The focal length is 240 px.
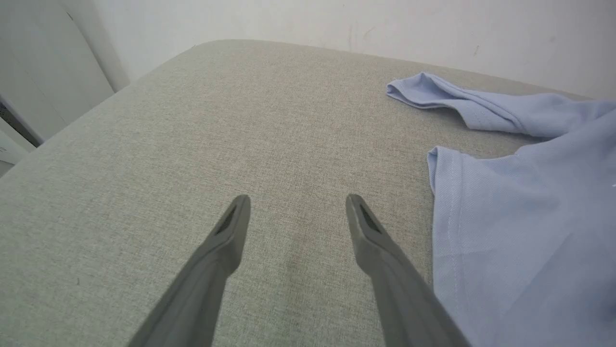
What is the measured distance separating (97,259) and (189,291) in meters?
0.143

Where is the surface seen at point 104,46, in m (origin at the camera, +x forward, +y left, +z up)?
(0.741, 0.665, 0.449)

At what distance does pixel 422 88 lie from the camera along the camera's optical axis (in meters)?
0.266

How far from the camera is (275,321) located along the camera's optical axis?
0.435ft

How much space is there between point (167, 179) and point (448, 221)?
211 mm

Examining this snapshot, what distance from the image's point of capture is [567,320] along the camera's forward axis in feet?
0.417

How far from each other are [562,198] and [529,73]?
0.486 metres

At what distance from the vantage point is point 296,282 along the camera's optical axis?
0.143m

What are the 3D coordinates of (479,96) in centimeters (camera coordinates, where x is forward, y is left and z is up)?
(22.6, -16.7, 8.6)

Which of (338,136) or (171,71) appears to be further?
(171,71)

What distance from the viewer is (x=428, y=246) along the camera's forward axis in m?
0.152

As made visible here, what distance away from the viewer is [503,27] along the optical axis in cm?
44.2

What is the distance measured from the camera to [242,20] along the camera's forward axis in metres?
0.573

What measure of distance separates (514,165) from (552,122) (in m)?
0.071

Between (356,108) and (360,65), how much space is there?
0.129 m

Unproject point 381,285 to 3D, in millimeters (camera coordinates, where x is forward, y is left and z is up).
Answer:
(71, -22, -30)

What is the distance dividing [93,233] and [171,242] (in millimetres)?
62

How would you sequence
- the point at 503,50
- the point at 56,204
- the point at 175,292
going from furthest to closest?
the point at 503,50
the point at 56,204
the point at 175,292

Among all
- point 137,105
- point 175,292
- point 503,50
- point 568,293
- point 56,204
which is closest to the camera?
point 175,292

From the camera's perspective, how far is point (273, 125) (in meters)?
0.227

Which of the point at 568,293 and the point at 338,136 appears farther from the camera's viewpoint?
the point at 338,136

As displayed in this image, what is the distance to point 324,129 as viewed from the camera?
0.728ft

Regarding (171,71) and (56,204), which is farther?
(171,71)
